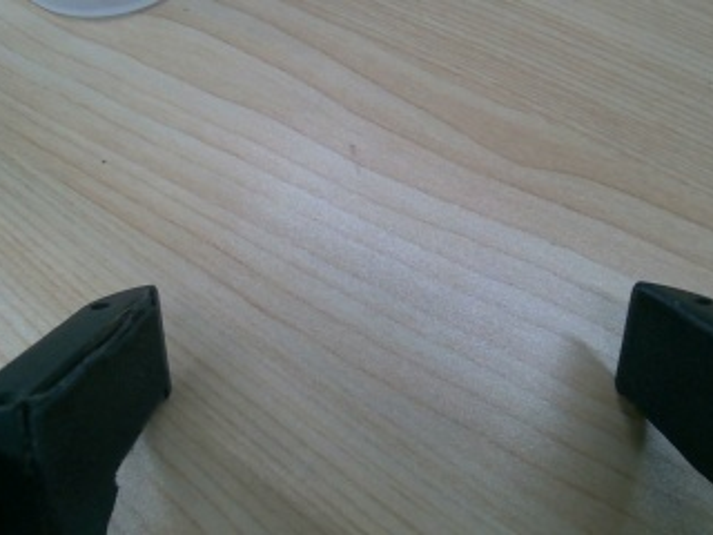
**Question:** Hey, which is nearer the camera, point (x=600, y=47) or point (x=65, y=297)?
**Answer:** point (x=65, y=297)

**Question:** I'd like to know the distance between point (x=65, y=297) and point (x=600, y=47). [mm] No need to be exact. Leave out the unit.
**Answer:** 162

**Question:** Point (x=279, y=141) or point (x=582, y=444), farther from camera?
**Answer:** point (x=279, y=141)

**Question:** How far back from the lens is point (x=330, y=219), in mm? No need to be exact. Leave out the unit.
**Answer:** 118

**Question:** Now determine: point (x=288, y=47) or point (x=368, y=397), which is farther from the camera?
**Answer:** point (x=288, y=47)

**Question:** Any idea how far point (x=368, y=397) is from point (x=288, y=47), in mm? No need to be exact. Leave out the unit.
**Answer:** 105

